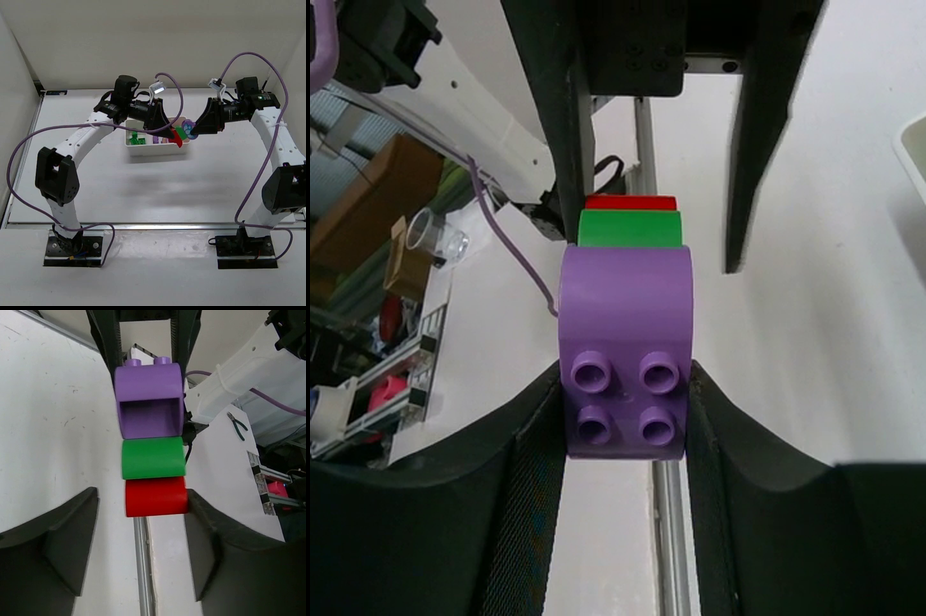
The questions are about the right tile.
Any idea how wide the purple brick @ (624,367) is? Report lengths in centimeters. 3.1 centimeters
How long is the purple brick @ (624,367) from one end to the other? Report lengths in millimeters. 54 millimeters
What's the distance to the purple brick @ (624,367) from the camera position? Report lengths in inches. 4.8 inches
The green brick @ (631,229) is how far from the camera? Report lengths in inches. 6.0 inches
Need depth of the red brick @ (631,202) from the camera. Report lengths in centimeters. 16.9 centimeters
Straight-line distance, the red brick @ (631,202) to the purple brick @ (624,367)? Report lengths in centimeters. 6.9 centimeters
